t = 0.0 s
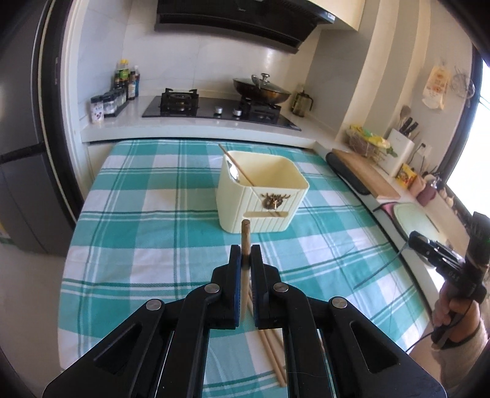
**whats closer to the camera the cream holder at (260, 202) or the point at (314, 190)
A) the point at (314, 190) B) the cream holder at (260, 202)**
B

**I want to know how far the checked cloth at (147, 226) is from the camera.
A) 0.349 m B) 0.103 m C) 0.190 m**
A

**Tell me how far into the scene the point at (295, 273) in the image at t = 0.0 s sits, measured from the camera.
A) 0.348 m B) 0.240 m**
A

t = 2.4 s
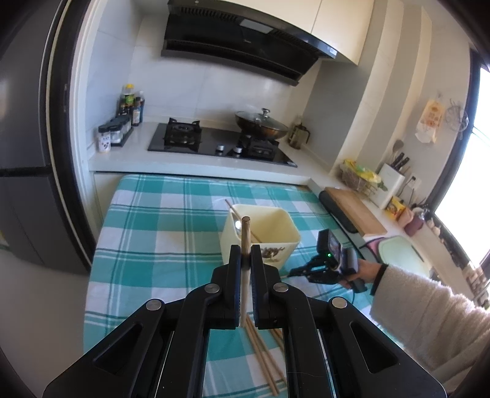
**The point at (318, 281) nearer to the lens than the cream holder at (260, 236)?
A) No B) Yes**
B

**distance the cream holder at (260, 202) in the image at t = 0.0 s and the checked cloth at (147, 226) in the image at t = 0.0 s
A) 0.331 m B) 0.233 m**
B

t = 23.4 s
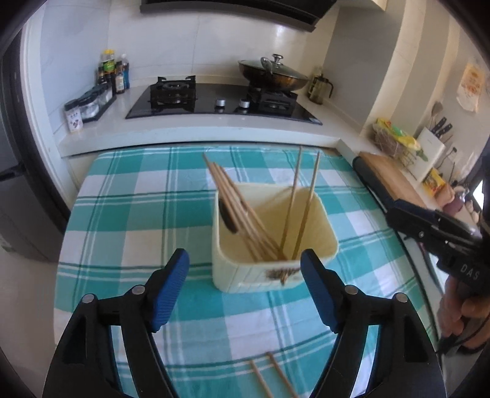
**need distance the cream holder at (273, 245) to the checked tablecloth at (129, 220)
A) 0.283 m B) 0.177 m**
A

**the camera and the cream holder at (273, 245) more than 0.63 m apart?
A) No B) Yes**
A

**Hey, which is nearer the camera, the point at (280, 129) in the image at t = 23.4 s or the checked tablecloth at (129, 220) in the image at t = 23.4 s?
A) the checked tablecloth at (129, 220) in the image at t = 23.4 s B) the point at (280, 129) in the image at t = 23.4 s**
A

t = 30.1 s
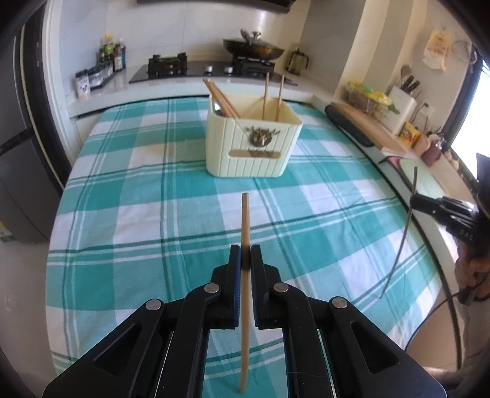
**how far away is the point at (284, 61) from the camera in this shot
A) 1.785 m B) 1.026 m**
B

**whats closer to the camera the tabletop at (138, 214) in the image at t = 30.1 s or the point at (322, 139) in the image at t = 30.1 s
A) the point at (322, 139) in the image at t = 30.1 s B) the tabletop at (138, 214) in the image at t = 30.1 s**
B

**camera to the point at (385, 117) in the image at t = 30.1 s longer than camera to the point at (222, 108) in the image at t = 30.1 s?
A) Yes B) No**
A

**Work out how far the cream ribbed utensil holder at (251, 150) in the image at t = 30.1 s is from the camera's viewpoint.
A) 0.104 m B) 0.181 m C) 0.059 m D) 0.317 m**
D

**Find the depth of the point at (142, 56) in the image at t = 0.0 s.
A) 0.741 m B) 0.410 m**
A

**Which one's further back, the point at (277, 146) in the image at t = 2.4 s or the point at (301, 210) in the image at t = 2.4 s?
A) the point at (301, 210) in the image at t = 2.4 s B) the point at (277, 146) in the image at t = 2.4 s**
B

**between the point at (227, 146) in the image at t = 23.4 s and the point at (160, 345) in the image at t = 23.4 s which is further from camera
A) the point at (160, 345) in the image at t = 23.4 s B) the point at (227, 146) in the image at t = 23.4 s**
B

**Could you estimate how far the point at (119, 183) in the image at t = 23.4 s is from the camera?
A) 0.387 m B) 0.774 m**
A

